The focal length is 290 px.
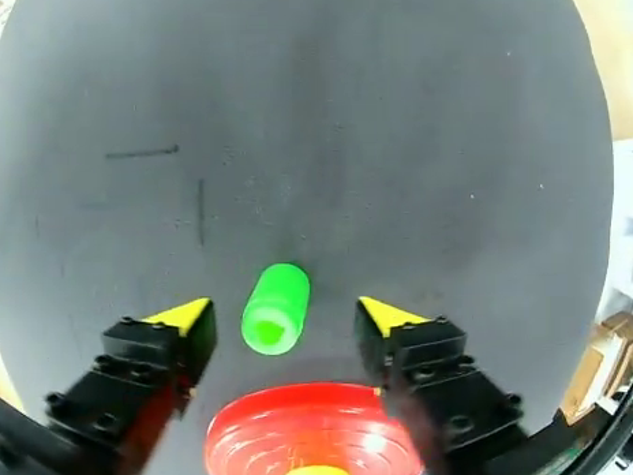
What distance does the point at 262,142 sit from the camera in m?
0.143

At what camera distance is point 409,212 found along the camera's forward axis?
5.79 inches

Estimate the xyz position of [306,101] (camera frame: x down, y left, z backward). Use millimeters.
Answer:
(-71, 5, -139)

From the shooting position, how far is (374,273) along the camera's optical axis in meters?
0.153

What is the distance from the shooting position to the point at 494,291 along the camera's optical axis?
15.3cm

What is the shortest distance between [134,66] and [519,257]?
0.277 m

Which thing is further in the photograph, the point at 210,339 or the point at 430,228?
the point at 430,228

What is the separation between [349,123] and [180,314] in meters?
0.119

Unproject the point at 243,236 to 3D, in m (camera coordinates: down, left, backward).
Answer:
(0.000, 0.039, -0.152)

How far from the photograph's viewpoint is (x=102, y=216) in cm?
15.3

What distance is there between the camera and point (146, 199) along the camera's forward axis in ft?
0.492

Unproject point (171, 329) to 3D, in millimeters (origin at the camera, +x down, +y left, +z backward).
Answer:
(30, 44, -78)

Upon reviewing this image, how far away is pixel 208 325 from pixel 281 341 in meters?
0.029

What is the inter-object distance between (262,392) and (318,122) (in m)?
0.166

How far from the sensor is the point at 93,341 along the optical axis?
0.170 m

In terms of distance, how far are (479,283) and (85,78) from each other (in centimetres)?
30.4

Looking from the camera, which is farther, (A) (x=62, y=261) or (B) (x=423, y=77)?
(A) (x=62, y=261)

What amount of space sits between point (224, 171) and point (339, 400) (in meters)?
0.148

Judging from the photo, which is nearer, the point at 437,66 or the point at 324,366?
the point at 437,66

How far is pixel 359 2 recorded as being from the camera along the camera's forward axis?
4.99 inches

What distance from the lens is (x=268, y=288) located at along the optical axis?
0.403 feet
